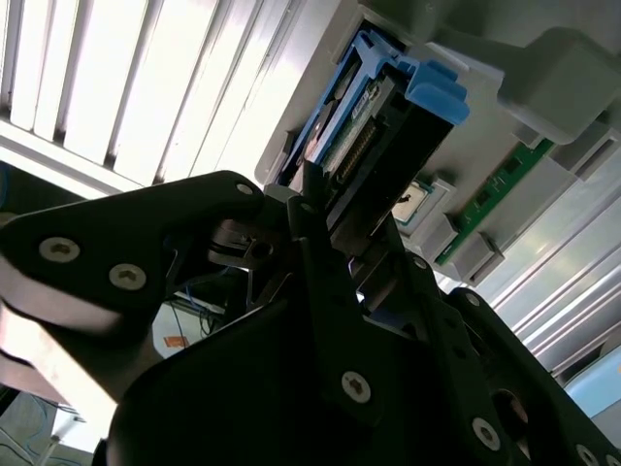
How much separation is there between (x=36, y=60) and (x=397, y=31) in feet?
0.802

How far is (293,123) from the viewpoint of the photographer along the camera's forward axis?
27.1 centimetres

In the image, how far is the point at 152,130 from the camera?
285mm

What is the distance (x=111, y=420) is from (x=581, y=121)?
0.507 feet

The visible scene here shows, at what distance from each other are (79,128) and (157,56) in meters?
0.088

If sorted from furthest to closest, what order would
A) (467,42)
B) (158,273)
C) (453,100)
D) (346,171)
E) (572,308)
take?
(572,308)
(467,42)
(346,171)
(453,100)
(158,273)

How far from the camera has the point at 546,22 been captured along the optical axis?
230 millimetres

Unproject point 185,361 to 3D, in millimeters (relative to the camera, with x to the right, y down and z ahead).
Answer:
(-21, 22, 64)

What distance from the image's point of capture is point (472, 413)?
7.0 centimetres

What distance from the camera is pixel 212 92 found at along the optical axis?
268mm

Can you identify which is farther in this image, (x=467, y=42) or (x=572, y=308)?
(x=572, y=308)

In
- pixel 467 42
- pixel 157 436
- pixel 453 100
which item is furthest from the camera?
pixel 467 42

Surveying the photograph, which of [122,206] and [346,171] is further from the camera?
[346,171]

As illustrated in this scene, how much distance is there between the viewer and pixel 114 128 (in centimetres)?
28.7

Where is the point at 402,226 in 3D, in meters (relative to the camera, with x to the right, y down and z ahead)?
(0.072, -0.003, 0.298)

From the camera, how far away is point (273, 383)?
67 mm

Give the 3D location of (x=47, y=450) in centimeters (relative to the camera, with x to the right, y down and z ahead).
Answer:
(-139.3, 117.0, 202.1)

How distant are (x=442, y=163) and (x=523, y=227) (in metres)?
0.094

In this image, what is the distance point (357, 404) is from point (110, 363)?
0.139 feet

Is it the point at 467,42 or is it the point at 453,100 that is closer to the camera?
the point at 453,100

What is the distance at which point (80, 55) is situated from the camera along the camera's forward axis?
0.852ft

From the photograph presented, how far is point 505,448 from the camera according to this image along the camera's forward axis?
6.6 cm

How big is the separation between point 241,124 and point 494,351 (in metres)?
0.229
